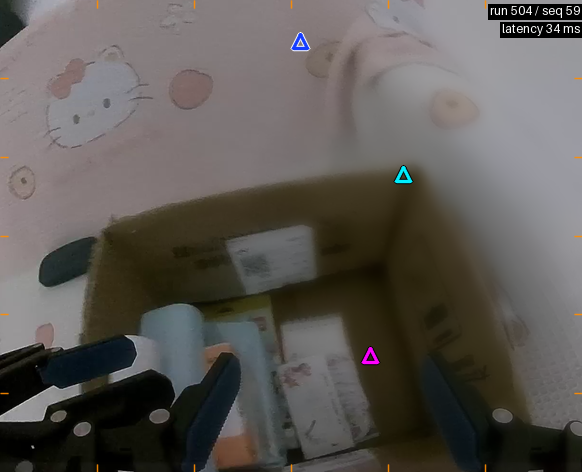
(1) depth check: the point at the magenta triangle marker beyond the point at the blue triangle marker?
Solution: no
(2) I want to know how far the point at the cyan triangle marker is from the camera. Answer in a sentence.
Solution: The point at the cyan triangle marker is at a depth of 25.4 cm.
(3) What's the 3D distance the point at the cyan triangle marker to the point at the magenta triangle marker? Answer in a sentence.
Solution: Going straight from the point at the cyan triangle marker to the point at the magenta triangle marker covers 20.9 cm.
